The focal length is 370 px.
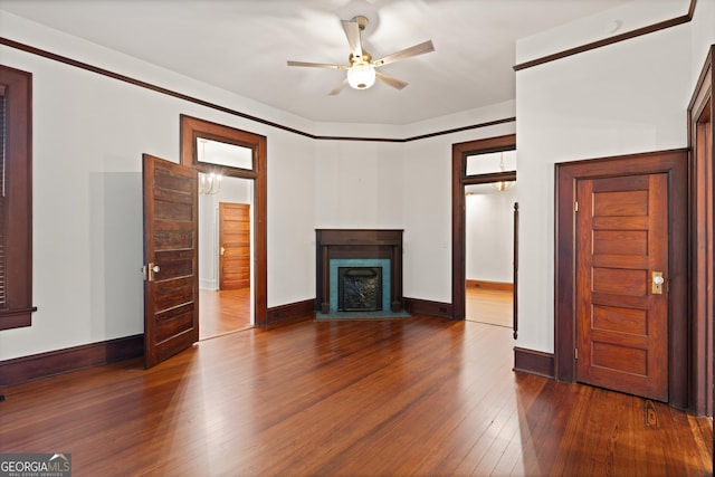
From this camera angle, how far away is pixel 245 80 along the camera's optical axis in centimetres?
446

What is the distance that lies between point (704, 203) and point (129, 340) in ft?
16.9

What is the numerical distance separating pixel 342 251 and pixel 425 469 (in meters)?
4.20

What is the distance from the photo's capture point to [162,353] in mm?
3725

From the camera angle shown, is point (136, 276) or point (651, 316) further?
point (136, 276)

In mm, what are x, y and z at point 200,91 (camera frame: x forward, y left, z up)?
(4477, 1912, 1796)

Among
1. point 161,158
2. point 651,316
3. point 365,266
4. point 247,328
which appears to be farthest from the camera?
point 365,266

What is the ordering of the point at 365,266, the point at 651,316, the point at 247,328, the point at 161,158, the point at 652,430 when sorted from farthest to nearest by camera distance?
1. the point at 365,266
2. the point at 247,328
3. the point at 161,158
4. the point at 651,316
5. the point at 652,430

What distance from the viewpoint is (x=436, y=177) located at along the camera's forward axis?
231 inches

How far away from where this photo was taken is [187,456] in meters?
2.14

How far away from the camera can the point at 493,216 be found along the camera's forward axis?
8906 millimetres

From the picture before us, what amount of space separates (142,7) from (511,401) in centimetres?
433

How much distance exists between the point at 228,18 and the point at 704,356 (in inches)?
177

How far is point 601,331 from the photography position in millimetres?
3092

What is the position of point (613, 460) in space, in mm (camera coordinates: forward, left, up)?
(2102, -1466, -1271)

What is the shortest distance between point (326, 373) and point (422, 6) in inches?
129

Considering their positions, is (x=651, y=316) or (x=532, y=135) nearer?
(x=651, y=316)

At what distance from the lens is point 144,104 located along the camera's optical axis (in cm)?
398

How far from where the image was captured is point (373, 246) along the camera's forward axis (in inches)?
238

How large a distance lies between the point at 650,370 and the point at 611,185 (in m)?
1.48

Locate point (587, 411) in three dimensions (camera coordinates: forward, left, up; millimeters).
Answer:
(2691, -1681, -1268)

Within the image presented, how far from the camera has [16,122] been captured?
3.11 meters
